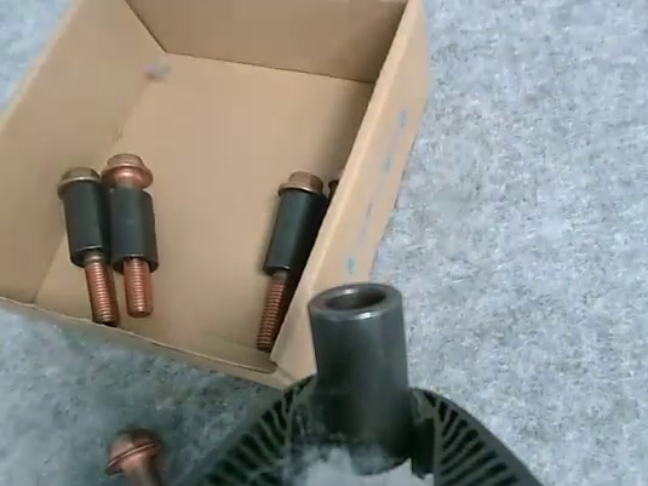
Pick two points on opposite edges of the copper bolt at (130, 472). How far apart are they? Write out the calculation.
Real size ~ 1.8 cm
Opposite edges: (108, 473), (158, 472)
Size in pixels = sqrt((158 - 108)**2 + (473 - 472)**2) = 50 px
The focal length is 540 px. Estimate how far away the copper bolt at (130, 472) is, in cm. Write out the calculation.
Depth = focal length * real size / size in pixels = 540 * 1.8 / 50 = 19.4 cm
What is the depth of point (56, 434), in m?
0.217
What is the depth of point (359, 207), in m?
0.191
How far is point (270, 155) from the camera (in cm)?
24.9
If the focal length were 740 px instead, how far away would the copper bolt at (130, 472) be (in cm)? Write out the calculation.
Depth = focal length * real size / size in pixels = 740 * 1.8 / 50 = 26.6 cm
